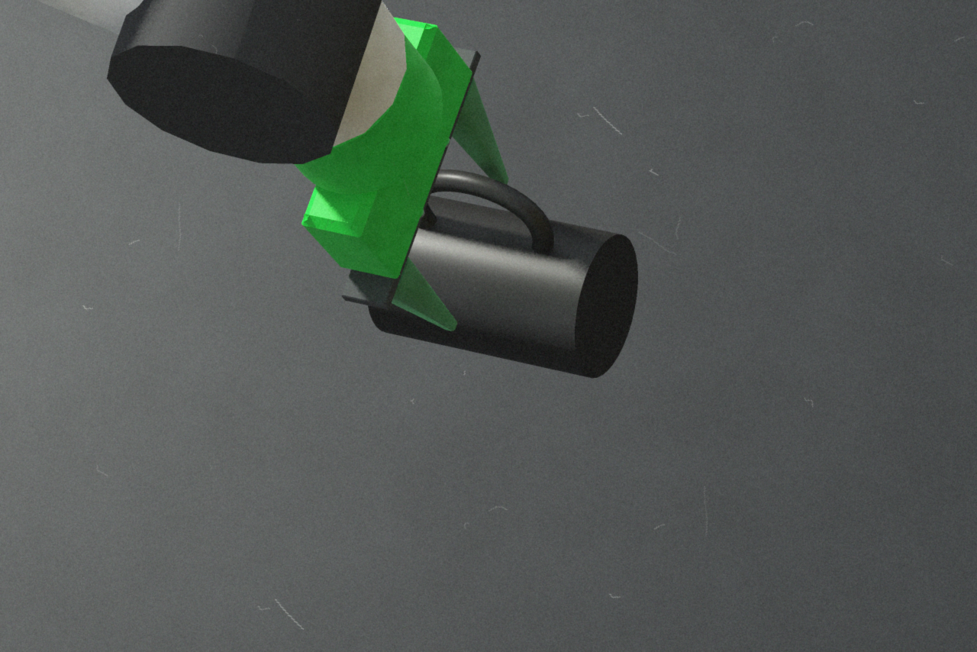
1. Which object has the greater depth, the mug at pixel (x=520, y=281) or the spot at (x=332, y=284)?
The spot at (x=332, y=284)
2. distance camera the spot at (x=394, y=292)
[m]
1.77 m
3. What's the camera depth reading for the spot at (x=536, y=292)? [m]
1.85 m
